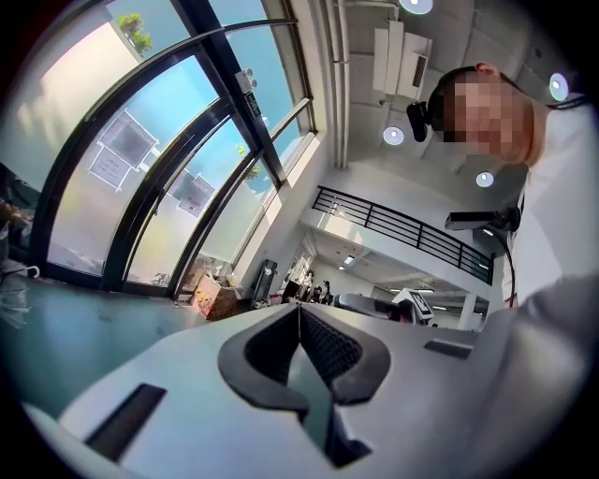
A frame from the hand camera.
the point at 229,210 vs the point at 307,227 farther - the point at 307,227
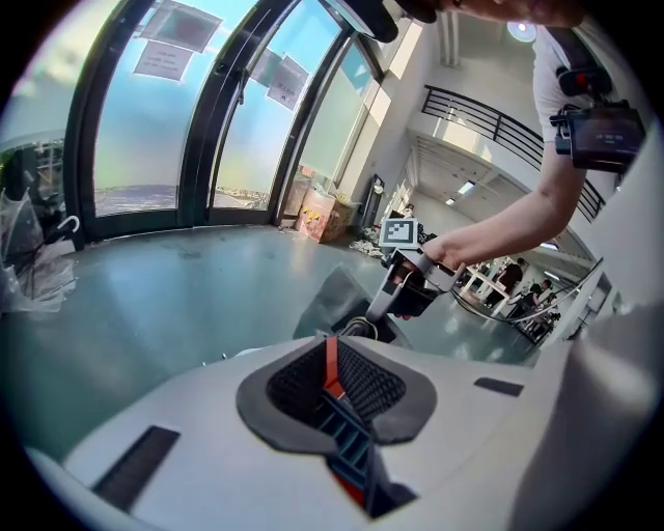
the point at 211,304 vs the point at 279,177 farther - the point at 279,177
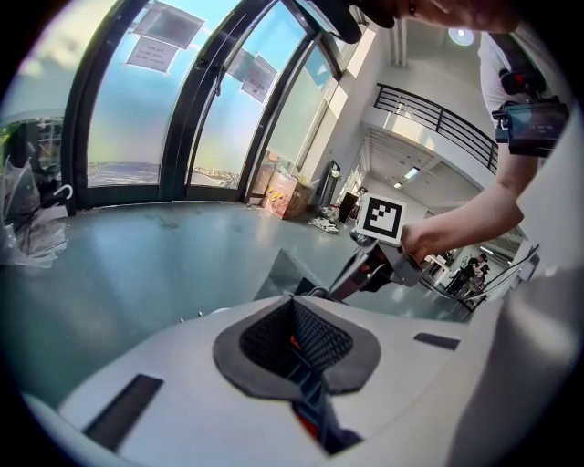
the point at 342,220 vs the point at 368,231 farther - the point at 342,220
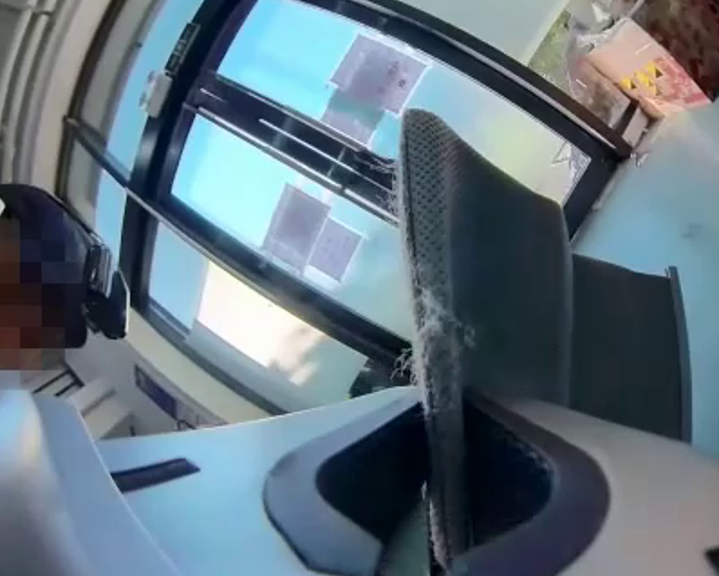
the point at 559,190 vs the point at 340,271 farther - the point at 340,271
